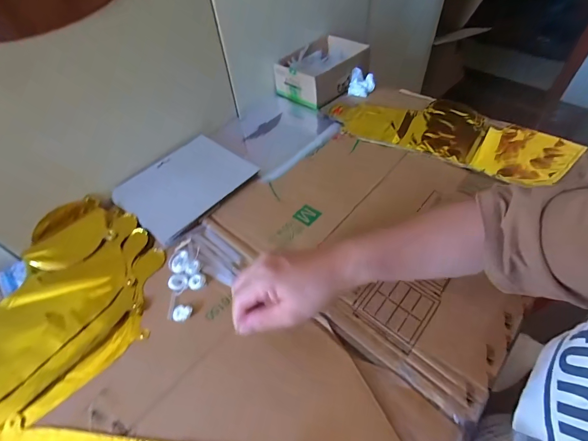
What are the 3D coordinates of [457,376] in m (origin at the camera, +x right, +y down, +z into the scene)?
(0.176, 0.168, 0.346)

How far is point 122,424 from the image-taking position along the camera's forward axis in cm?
33.0

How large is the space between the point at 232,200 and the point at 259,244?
100 millimetres

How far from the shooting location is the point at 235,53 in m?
0.96

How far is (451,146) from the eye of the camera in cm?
59.2

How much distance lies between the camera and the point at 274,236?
0.46 meters

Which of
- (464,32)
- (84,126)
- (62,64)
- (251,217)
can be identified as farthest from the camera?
(464,32)

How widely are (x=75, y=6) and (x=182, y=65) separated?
0.23 m

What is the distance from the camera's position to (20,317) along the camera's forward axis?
0.41 m

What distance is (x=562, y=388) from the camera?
231mm

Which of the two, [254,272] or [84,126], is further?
[84,126]

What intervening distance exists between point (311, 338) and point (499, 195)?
257 mm

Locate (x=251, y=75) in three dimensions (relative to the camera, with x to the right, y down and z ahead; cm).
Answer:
(-14.2, -48.8, 104.6)

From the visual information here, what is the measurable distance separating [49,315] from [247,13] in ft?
2.60

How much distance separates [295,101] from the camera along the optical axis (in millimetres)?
707

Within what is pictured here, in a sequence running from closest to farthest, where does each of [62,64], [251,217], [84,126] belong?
[251,217]
[62,64]
[84,126]

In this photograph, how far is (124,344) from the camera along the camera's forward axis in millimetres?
379

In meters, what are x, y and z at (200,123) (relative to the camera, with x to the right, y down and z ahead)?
(-0.207, -0.216, 0.696)

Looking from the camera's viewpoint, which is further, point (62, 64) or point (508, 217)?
point (62, 64)

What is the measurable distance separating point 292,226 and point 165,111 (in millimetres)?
407

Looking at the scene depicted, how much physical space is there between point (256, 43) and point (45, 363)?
0.89 metres

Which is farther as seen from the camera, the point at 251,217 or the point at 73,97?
the point at 73,97

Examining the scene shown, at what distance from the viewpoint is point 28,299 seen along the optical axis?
16.66 inches
